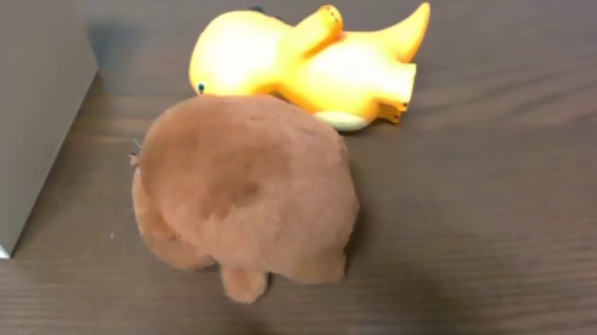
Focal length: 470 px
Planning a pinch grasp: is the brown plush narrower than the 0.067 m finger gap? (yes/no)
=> no
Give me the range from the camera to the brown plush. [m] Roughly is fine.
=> 0.19
